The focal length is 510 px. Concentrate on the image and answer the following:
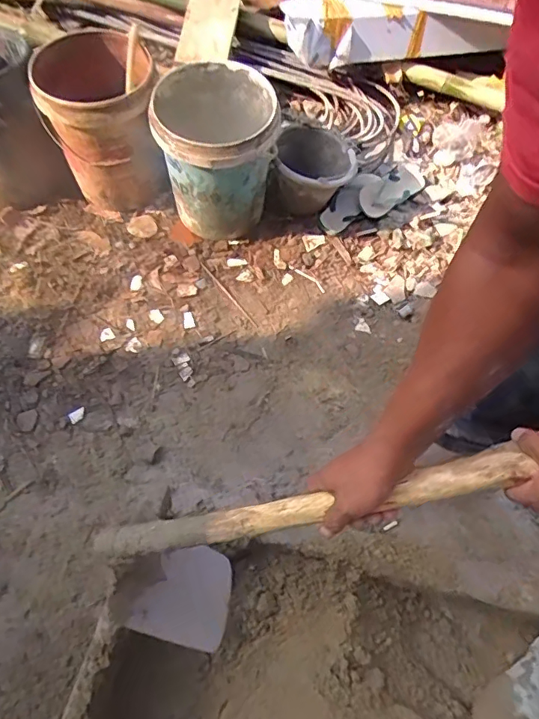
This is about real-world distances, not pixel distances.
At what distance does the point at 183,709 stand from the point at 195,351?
758 mm

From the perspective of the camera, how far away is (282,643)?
0.963 metres

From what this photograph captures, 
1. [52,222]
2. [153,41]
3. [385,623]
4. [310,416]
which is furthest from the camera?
[153,41]

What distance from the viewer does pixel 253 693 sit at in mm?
922

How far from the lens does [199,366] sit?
1273 millimetres

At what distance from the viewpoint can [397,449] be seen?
1.655 ft

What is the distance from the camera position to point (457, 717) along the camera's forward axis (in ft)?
2.907

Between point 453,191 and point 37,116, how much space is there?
122.6 centimetres

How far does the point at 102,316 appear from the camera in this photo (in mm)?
1322

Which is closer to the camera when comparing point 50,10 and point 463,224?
point 463,224

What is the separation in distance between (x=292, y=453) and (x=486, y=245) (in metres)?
0.848

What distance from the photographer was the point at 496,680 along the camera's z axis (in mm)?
947

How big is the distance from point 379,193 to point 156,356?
82.9 centimetres

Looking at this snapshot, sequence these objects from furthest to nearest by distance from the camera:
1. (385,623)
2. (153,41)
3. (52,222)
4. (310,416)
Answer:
(153,41), (52,222), (310,416), (385,623)

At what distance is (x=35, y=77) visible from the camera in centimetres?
130.3

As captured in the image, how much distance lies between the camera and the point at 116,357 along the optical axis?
4.206 feet

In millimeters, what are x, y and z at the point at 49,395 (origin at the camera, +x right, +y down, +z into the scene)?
(-535, 87, 1231)

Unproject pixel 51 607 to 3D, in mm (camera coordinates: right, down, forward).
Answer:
(-436, 496, 1011)

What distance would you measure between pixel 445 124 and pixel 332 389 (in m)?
1.085

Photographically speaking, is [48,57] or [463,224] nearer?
[48,57]

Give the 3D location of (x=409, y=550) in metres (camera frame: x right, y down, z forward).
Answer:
(0.271, 0.370, 0.986)

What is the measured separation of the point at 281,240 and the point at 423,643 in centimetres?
105.5

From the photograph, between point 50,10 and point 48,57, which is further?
point 50,10
